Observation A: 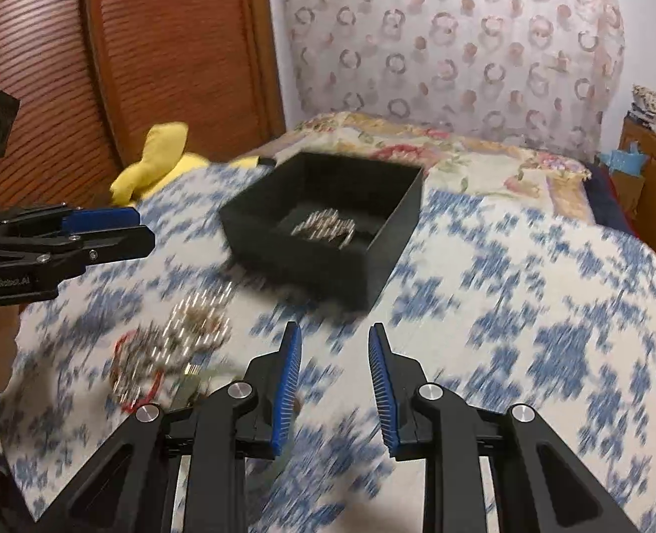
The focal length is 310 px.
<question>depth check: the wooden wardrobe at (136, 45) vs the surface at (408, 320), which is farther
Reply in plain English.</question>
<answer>The farther one is the wooden wardrobe at (136, 45).</answer>
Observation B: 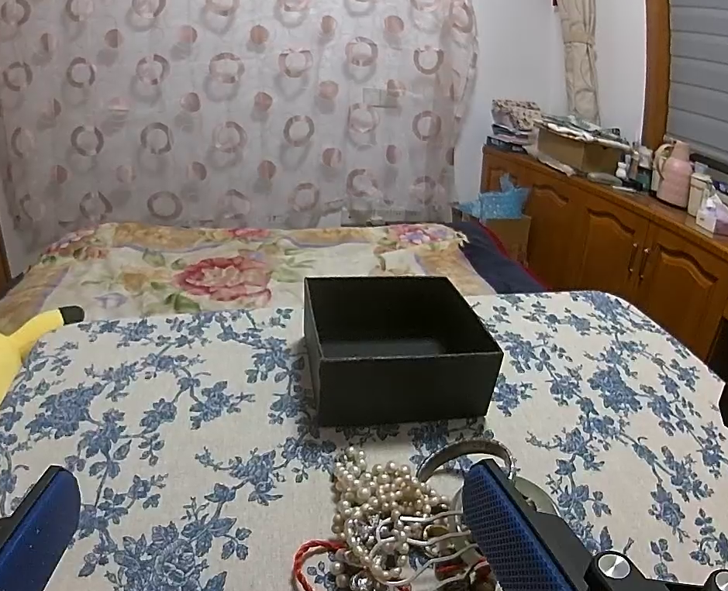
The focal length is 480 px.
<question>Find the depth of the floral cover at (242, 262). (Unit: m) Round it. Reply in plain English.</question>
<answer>Depth: 1.30m.</answer>
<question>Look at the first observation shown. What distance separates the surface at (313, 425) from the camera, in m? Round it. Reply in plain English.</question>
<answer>Its depth is about 0.15m.</answer>
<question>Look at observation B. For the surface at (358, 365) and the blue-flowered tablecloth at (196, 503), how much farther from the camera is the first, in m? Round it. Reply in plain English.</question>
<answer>By about 0.05m.</answer>
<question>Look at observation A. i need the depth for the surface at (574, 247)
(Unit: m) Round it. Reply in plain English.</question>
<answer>Looks like 0.23m.</answer>
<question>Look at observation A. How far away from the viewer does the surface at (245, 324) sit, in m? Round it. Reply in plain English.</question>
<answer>The camera is 0.21m from the surface at (245, 324).</answer>
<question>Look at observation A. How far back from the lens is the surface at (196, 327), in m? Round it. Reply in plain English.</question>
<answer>Roughly 0.20m from the viewpoint.</answer>
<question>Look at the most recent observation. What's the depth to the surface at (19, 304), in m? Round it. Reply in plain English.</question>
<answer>Depth: 0.89m.</answer>
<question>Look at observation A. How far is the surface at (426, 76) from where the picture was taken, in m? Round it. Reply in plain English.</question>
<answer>Roughly 1.62m.</answer>
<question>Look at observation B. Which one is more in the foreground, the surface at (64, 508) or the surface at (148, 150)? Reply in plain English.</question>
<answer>The surface at (64, 508) is closest.</answer>
